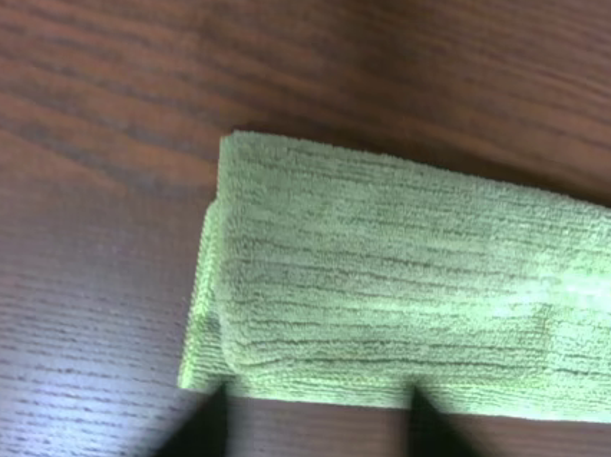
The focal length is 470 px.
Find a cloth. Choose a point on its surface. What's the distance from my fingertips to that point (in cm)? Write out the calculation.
Where the fingertips would meet: at (310, 399), depth: about 9.5 cm
Cloth: at (395, 270), depth: about 20.7 cm
Ahead = object depth - fingertip depth = 20.7 - 9.5 = 11.2 cm
Right of the fingertips: about 3.6 cm
Down from the fingertips: about -1.8 cm
Straight-line distance = sqrt(ahead^2 + right^2 + down^2) = sqrt(11.2^2 + 3.6^2 + (-1.8)^2) = 11.9 cm
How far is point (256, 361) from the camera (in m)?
0.195
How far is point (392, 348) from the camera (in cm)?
20.9
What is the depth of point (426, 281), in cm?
20.9
